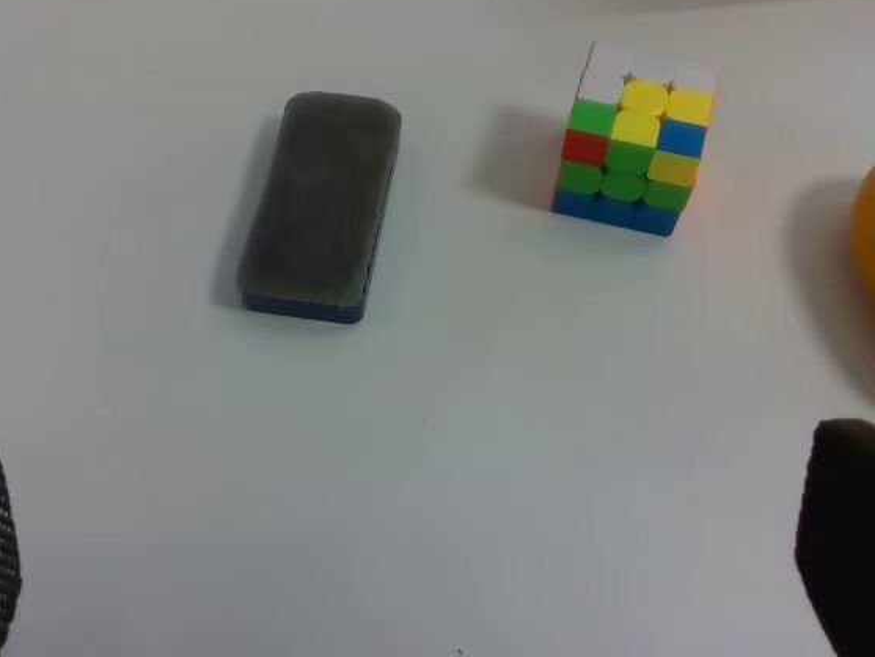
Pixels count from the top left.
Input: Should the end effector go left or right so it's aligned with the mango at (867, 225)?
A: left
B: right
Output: B: right
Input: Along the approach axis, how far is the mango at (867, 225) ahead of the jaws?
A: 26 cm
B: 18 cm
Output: B: 18 cm
